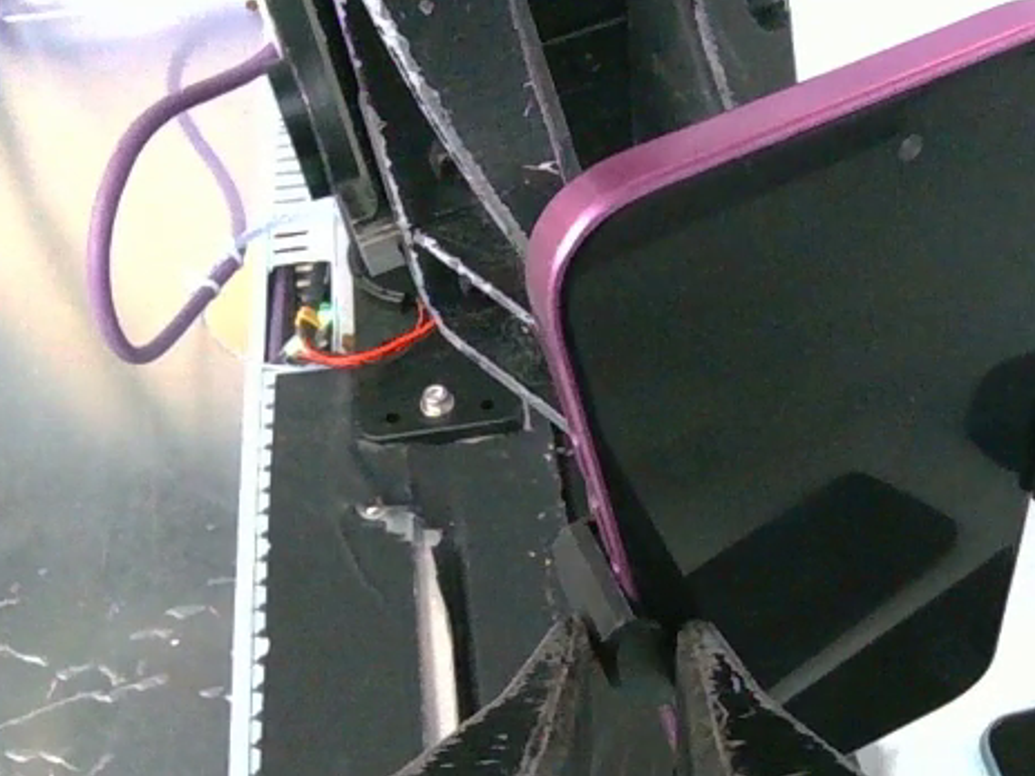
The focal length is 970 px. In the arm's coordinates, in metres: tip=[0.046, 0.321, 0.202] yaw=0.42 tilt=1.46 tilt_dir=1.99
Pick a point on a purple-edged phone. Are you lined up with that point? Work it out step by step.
Purple-edged phone: pixel (803, 267)
Going straight down, the gripper lands at: (631, 642)
Error right in the picture ≈ 0.022 m
Error up in the picture ≈ 0.019 m
Picture right, in the arm's axes = (cos(yaw), sin(yaw)) = (cos(0.42), sin(0.42)) = (0.913, 0.408)
Picture up, in the arm's axes = (-sin(yaw), cos(yaw)) = (-0.408, 0.913)
Move = error right × picture right + error up × picture up = 0.022 × (0.913, 0.408) + 0.019 × (-0.408, 0.913) = (0.012, 0.026) m
Goal = tip + move = (0.046, 0.321) + (0.012, 0.026) = (0.058, 0.347) m
Distance to move = √(0.012² + 0.026²) = 0.029 m
Lined up (within 0.02 m)? 0.029 ≥ 0.02, so no
